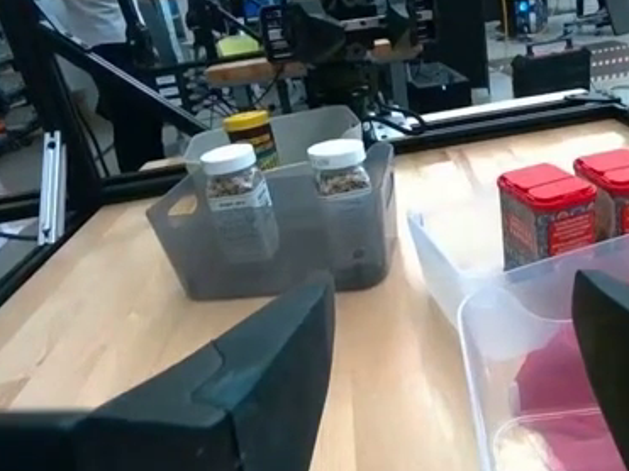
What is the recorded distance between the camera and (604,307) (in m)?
0.09

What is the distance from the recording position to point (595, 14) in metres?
3.91

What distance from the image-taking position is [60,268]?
67.1 centimetres

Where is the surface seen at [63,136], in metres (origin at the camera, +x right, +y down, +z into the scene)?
(-0.329, -0.134, 0.778)

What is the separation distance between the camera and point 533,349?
30.7 centimetres

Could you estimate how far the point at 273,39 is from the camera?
21.46 inches

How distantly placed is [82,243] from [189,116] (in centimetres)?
25.4

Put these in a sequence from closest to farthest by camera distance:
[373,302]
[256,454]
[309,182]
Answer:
[256,454] < [373,302] < [309,182]

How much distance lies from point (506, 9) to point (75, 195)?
390.6 cm

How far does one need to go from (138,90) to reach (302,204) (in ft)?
1.63

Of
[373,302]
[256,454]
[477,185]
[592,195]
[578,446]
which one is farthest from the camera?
[477,185]

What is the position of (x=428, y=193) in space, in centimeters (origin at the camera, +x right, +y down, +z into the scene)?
(13.6, -5.0, 64.2)

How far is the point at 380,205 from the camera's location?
447mm

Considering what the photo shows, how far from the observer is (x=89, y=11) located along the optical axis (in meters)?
2.12

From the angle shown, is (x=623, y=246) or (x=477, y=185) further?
(x=477, y=185)

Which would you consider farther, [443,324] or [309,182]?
[309,182]

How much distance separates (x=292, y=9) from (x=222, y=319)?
0.29m

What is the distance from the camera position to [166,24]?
2334mm

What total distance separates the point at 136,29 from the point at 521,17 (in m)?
3.09

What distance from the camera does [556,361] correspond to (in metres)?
0.28

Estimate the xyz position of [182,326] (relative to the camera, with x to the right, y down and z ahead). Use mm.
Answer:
(-111, 77, 498)

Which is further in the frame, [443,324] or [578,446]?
[443,324]

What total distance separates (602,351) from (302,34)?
0.49 m
